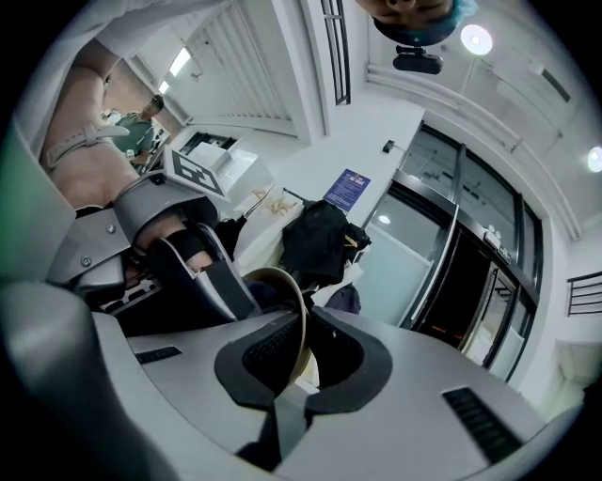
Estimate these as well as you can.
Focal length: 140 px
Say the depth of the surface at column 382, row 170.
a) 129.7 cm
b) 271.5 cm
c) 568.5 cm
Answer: a) 129.7 cm
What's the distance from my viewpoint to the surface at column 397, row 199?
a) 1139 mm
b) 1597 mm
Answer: b) 1597 mm
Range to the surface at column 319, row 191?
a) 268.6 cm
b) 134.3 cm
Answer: b) 134.3 cm
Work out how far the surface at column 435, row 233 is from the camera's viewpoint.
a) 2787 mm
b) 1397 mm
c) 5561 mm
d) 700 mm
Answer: b) 1397 mm
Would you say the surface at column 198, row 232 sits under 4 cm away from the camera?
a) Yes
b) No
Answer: b) No
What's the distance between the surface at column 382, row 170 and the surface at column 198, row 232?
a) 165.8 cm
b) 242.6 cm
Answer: a) 165.8 cm
